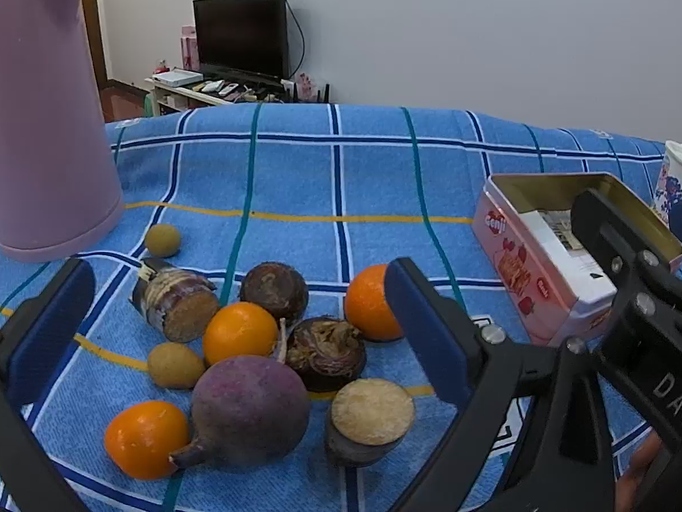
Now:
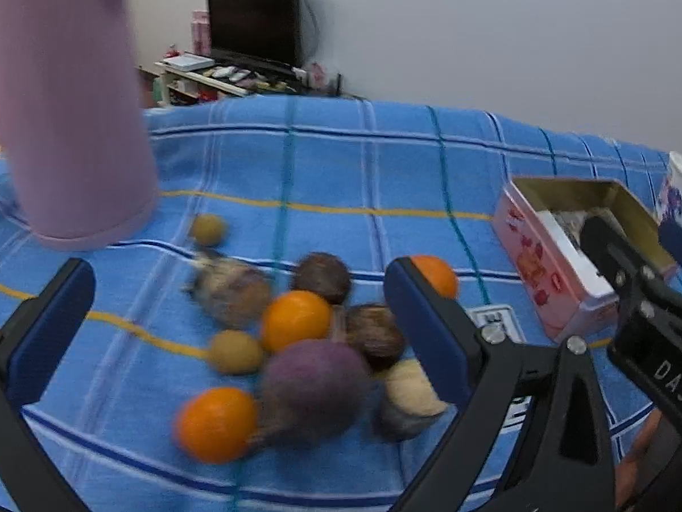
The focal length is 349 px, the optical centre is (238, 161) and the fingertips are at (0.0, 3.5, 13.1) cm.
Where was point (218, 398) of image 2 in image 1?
[147, 412]
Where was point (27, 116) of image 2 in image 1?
out of view
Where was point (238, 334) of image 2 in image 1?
[175, 347]
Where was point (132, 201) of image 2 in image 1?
[93, 213]
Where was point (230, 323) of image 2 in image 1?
[169, 335]
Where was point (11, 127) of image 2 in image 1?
out of view
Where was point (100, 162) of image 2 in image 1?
[57, 174]
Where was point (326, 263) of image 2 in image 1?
[278, 274]
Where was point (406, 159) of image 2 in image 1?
[378, 162]
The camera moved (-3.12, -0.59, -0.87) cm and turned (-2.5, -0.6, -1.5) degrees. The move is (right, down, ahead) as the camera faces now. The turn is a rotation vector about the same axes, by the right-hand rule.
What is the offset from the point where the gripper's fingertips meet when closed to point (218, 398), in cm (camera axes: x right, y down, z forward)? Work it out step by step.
In image 1: (147, 412)
Lens distortion: too large to triangulate
Depth by eye ~ 13.0 cm
Right of the camera ~ -0.9 cm
Down from the camera ~ 10.6 cm
Offset = (right, down, depth) - fingertips = (-0.9, 10.6, 13.0) - (0.0, 3.5, 13.1) = (-0.9, 7.1, -0.1) cm
Between the fingers? no
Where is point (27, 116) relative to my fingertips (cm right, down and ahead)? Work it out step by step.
In image 1: out of view, so can't triangulate
Depth by eye ~ 21.3 cm
Right of the camera ~ -15.0 cm
Down from the camera ~ -3.2 cm
Offset = (right, down, depth) - fingertips = (-15.0, -3.2, 21.3) - (0.0, 3.5, 13.1) = (-15.0, -6.7, 8.2) cm
Between the fingers? no
